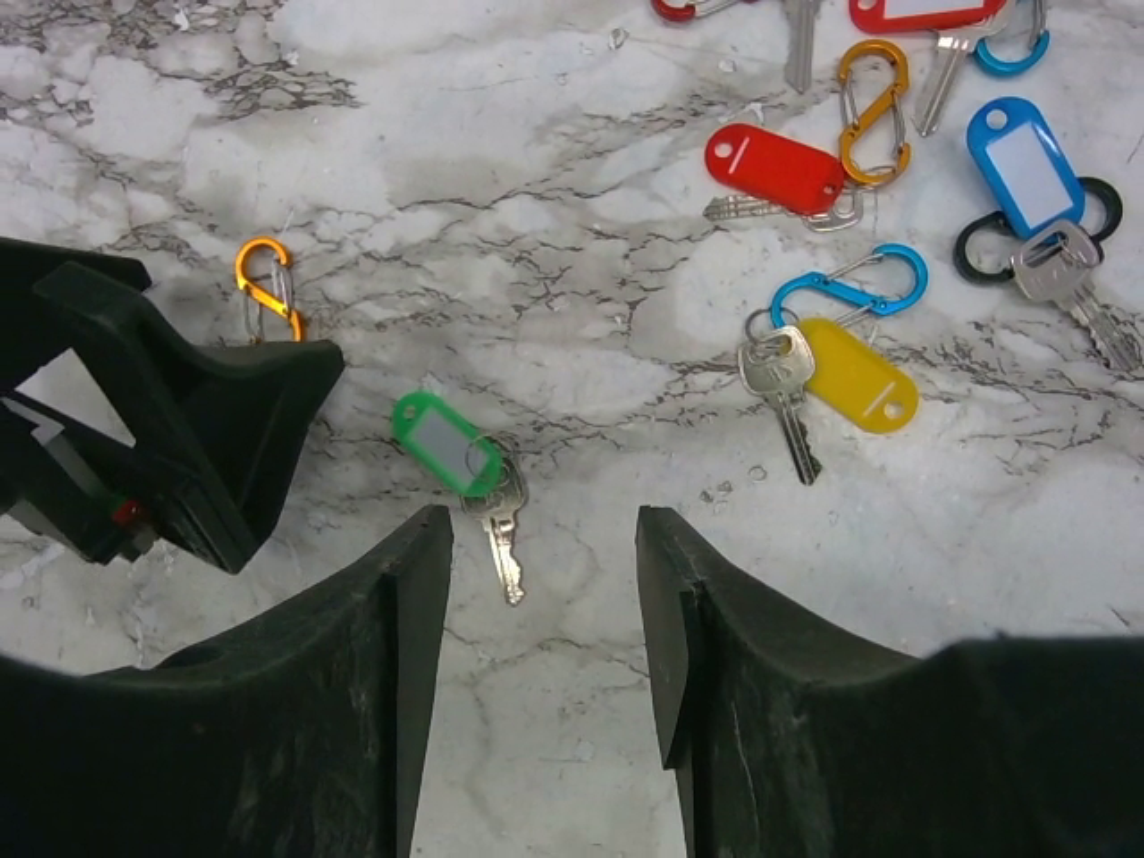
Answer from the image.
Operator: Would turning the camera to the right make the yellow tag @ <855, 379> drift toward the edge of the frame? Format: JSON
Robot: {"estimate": "no"}
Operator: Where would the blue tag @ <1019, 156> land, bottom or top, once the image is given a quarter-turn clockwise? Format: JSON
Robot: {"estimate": "bottom"}
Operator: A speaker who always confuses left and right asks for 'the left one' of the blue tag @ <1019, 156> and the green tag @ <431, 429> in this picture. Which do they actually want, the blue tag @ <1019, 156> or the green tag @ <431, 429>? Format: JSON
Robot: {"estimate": "the blue tag"}
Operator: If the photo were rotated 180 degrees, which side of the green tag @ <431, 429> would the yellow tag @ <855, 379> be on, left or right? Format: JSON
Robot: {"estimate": "left"}
